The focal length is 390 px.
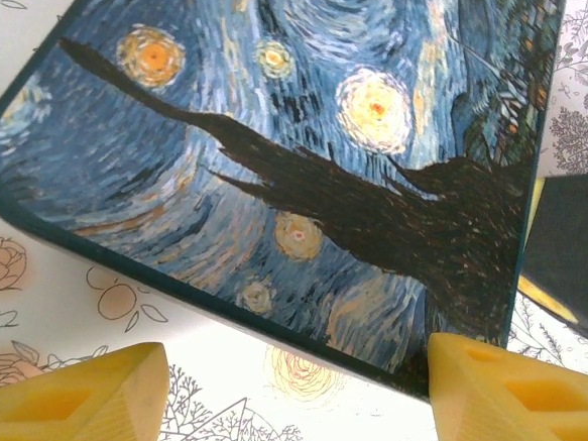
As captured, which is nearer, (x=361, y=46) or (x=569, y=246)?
(x=361, y=46)

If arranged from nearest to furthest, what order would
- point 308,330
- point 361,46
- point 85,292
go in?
point 308,330, point 361,46, point 85,292

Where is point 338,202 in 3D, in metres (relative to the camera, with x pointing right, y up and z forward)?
(0.010, 0.004, 0.093)

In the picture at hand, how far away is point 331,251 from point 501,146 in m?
0.068

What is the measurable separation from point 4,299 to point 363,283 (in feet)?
0.369

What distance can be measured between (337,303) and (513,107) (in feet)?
0.292

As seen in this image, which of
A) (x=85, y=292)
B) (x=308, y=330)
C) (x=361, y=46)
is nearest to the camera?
(x=308, y=330)

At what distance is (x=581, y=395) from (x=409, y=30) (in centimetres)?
9.7

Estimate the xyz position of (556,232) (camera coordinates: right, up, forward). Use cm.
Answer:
(9.0, -0.4, 13.6)

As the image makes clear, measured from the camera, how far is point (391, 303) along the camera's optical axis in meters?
0.092

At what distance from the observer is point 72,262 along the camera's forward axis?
13.1 cm

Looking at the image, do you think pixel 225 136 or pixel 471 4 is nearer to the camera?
pixel 225 136

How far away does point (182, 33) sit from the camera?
8.9 centimetres

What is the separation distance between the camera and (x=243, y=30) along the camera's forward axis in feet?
0.310

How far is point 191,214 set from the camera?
8.2cm

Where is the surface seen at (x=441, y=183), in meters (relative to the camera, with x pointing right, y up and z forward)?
(0.040, 0.010, 0.106)

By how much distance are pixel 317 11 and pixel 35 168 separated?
0.078 m

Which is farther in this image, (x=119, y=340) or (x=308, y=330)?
(x=119, y=340)

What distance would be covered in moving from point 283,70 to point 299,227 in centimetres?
4.0

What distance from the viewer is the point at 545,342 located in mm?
223

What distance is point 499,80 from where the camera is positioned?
12.3 centimetres

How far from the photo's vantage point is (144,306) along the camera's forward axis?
0.139m

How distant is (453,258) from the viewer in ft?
0.334
